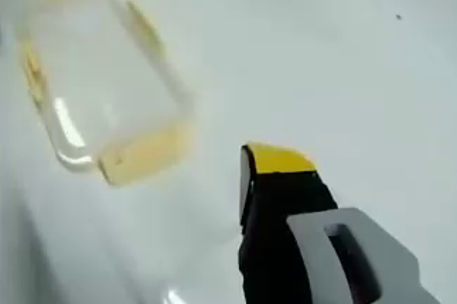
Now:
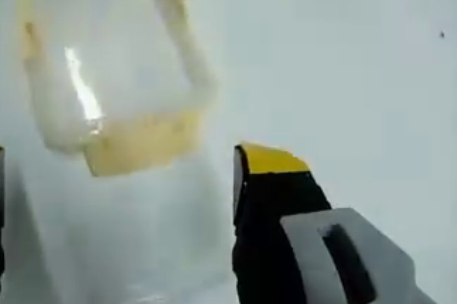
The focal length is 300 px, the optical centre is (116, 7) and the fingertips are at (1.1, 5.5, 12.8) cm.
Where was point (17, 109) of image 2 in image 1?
[35, 142]
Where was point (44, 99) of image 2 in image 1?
[57, 129]
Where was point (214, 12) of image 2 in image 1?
[185, 41]
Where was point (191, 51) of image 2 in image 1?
[170, 75]
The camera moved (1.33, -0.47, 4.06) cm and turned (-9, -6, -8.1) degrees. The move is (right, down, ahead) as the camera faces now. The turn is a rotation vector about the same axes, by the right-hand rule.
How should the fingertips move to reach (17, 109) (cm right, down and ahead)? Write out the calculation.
Match in image 1: (35, 142)
Lens distortion: too large to triangulate
Depth ≈ 16.9 cm
Right of the camera ≈ -6.1 cm
Down from the camera ≈ 6.3 cm
Offset = (right, down, depth) - fingertips = (-6.1, 6.3, 16.9) - (1.1, 5.5, 12.8) = (-7.2, 0.8, 4.1) cm
Between the fingers? no
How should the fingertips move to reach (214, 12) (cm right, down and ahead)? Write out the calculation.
Match in image 1: (185, 41)
Lens distortion: small
With the camera's turn undone = (185, 41) rotated by (9, 6, 8.1) degrees = (216, 6)
Shift in y = 6 - 12 = -6 px, too small to triangulate
Depth ≈ 22.7 cm
Right of the camera ≈ 7.7 cm
Down from the camera ≈ 0.3 cm
Offset = (right, down, depth) - fingertips = (7.7, 0.3, 22.7) - (1.1, 5.5, 12.8) = (6.6, -5.2, 9.9) cm
Between the fingers? no
